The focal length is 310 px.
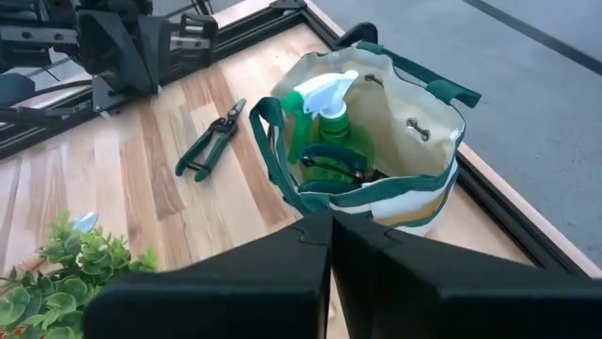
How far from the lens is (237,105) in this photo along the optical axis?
0.51 metres

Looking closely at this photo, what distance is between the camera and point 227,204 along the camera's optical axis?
408 millimetres

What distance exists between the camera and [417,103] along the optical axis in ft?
0.88

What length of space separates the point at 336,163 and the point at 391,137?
59 mm

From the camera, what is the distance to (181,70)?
22.85 inches

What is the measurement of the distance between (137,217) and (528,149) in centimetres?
150.9

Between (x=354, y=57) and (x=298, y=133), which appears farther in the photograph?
(x=354, y=57)

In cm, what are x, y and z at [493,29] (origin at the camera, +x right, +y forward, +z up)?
(111.8, 177.0, 82.7)

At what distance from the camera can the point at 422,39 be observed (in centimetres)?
184.3

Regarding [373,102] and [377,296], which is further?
[373,102]

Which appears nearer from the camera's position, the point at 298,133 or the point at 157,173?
the point at 298,133

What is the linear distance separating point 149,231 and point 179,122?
0.20m

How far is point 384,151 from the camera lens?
307mm

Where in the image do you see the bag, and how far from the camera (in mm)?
[414,122], 271 mm

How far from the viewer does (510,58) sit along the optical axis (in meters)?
1.62

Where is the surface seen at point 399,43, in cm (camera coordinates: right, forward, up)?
(59.4, 185.8, 77.8)

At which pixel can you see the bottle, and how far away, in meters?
(324, 118), 0.294 meters

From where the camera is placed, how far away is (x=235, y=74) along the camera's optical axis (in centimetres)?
55.8

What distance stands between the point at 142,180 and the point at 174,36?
237mm
